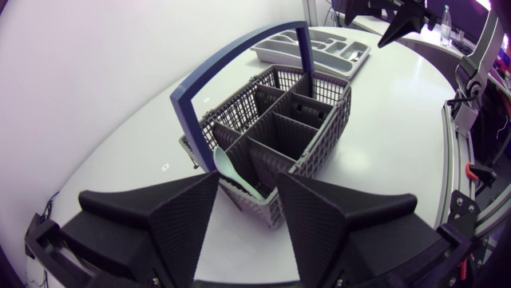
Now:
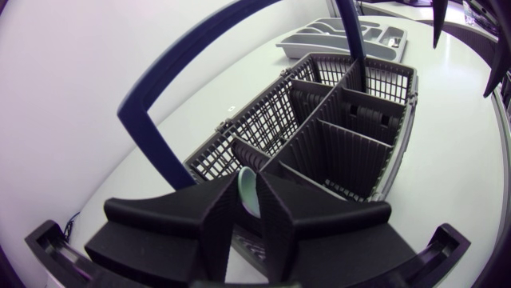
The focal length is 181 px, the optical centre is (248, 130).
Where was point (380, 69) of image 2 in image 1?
[323, 80]
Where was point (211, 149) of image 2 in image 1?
[199, 130]
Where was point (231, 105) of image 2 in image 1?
[206, 96]
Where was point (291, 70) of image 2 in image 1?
[257, 77]
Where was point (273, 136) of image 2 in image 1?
[242, 122]
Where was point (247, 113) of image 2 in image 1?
[224, 106]
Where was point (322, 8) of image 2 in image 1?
[298, 15]
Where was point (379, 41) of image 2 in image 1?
[341, 54]
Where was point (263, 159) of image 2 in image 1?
[235, 136]
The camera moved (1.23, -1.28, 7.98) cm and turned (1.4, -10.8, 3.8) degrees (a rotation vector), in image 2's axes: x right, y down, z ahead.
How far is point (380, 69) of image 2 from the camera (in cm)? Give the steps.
Same point in image 1: (323, 80)
Lens distortion: too large to triangulate
Depth by eye ≈ 15.8 cm
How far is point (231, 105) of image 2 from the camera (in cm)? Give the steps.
Same point in image 1: (206, 96)
Lens distortion: small
With the camera's turn undone = (206, 96) rotated by (-1.4, 10.8, -3.8) degrees = (239, 103)
Disparity in x = 239 − 231 = 8 px, too small to triangulate
Depth by eye ≈ 46.0 cm
